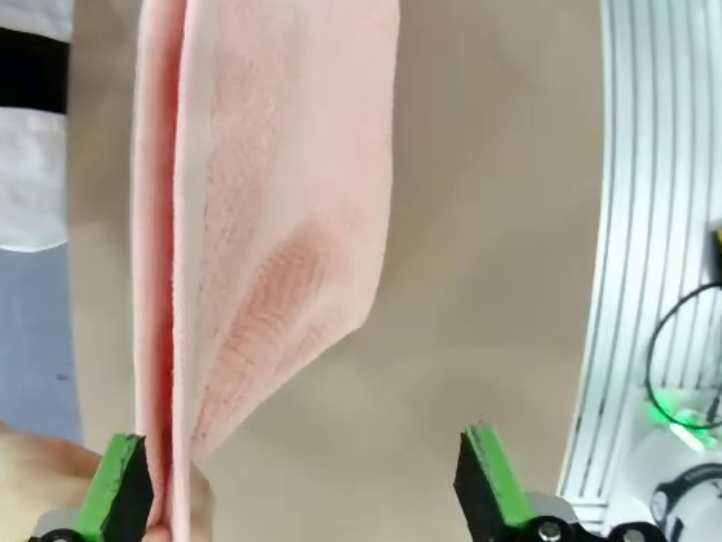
(1) How much greater is the camera distance to the spot at pixel 616,334 than to the spot at pixel 579,14, in mm?
Solution: roughly 184 millimetres
(2) The spot at pixel 715,342 or the spot at pixel 484,287: which one is nearer the camera?
Solution: the spot at pixel 484,287
(3) The spot at pixel 316,364 is how far from the camera, in mm?
Solution: roughly 595 millimetres
(4) Let me know the depth of the spot at pixel 340,381. (Unit: mm)
Solution: roughly 596 millimetres
